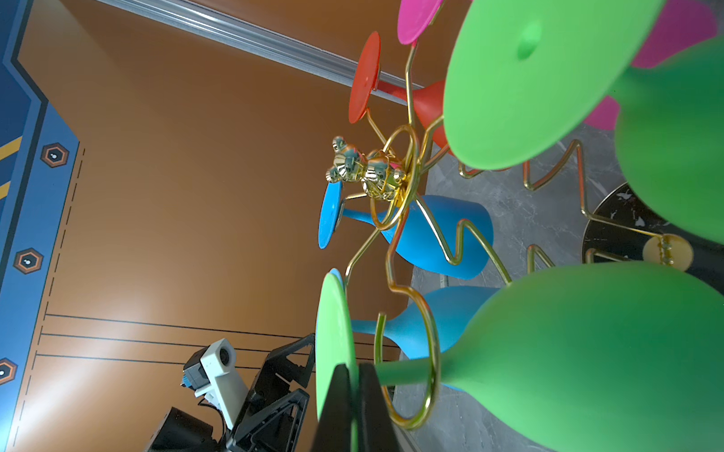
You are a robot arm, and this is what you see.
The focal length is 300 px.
Say which is more distant from the camera: the spot at pixel (x=125, y=374) or the spot at pixel (x=244, y=409). Answer: The spot at pixel (x=125, y=374) is farther.
hey which is further back, the spot at pixel (x=114, y=398) or the spot at pixel (x=213, y=360) Answer: The farther one is the spot at pixel (x=114, y=398).
Compare the depth of the spot at pixel (x=559, y=393) and the spot at pixel (x=222, y=5). Which is farther? Answer: The spot at pixel (x=222, y=5) is farther.
Depth estimate for the spot at pixel (x=154, y=402), please. I need it in m. Round it. Answer: It's 0.65 m away.
